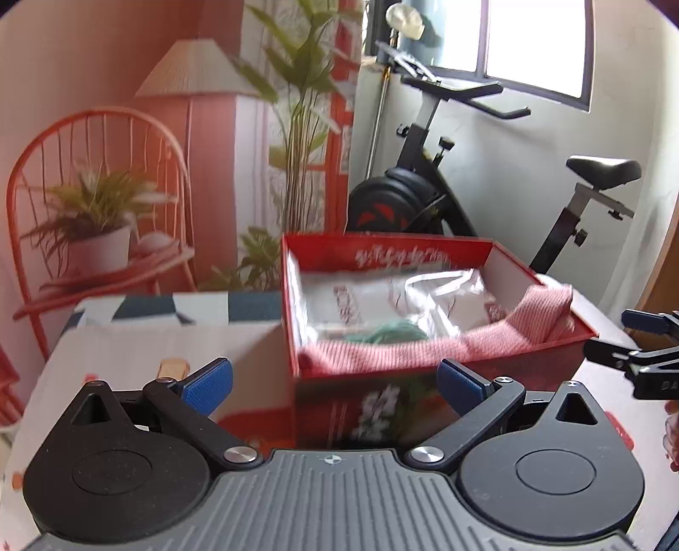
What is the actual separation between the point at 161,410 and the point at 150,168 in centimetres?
61.8

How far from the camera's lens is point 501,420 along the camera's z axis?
74 millimetres

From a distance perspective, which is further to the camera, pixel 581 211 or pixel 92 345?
pixel 581 211

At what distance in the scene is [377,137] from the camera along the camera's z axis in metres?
1.348

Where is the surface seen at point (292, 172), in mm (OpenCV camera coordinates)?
(-108, -296, 780)

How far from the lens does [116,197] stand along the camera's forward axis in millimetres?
500

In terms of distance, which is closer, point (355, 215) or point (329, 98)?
point (329, 98)

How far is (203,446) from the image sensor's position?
62 mm

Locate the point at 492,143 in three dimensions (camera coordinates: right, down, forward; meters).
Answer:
(0.621, -0.565, 1.044)

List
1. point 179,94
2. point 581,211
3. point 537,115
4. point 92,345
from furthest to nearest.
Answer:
point 537,115, point 581,211, point 179,94, point 92,345

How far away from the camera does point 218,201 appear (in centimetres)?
67.9

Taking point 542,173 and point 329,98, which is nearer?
point 329,98

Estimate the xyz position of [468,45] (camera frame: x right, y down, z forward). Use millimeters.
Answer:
(621, -1116, 1046)

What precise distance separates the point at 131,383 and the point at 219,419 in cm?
12.3

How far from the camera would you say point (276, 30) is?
54.3 cm

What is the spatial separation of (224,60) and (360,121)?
0.889 metres

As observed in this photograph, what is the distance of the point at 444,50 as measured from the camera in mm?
1148

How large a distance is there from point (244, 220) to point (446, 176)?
0.917 m

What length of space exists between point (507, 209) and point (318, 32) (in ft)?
3.038

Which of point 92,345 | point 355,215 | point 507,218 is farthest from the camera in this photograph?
point 355,215

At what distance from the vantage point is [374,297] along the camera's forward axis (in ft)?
1.158

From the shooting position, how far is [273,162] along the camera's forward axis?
28.66 inches

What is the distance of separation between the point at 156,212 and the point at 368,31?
148.6 cm
